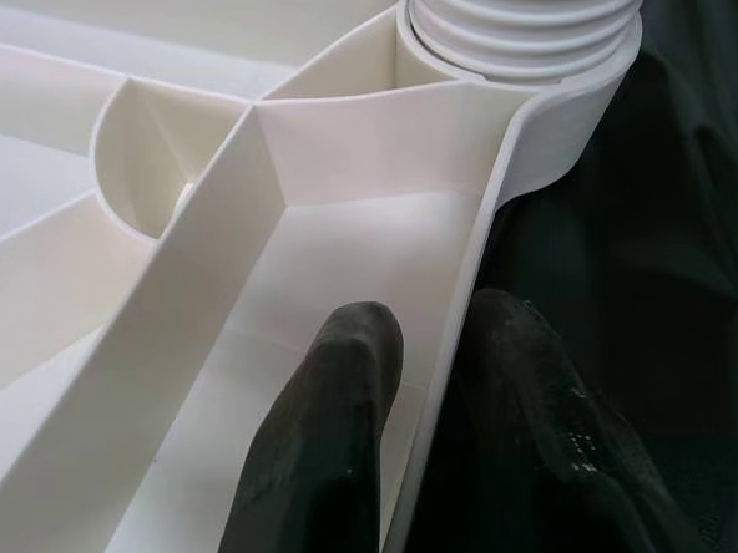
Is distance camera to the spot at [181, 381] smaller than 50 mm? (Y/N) N
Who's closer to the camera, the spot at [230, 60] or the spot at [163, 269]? the spot at [163, 269]
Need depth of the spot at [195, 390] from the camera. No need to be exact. about 123 mm
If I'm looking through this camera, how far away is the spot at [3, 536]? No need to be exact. about 88 mm
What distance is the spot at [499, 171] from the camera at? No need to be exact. about 107 mm
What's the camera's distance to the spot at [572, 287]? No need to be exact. about 131 mm
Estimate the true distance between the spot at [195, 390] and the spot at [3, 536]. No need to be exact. about 44 mm
